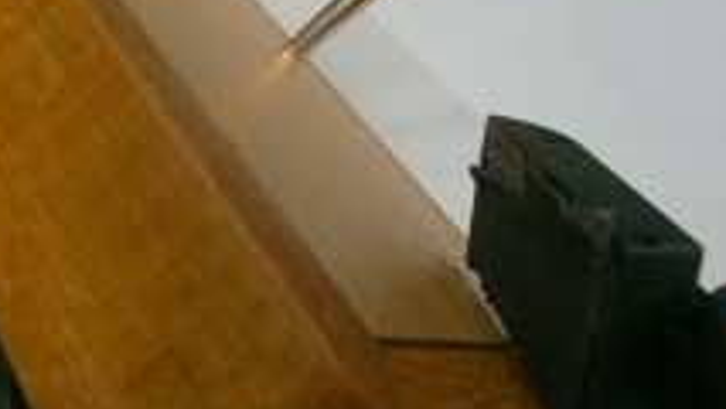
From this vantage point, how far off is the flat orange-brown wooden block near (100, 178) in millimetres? about 54 millimeters
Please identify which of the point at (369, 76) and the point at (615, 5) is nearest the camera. the point at (369, 76)
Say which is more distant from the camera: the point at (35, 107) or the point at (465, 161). the point at (465, 161)
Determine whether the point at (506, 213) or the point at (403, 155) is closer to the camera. the point at (506, 213)
